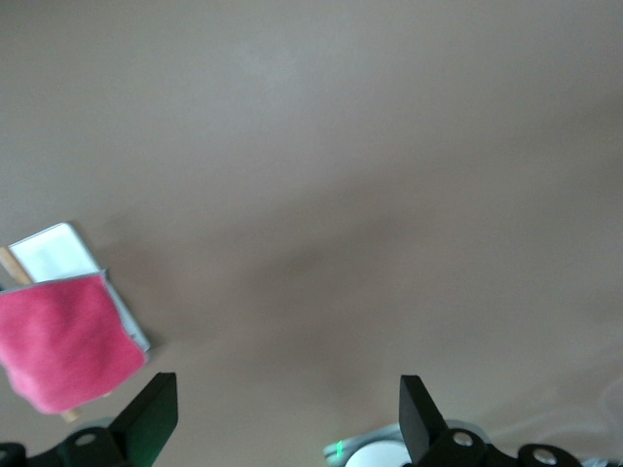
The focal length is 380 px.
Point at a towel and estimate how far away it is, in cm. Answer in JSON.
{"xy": [68, 350], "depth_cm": 49.1}
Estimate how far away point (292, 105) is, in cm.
52.1
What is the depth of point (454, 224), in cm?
58.4
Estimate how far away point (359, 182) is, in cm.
55.7
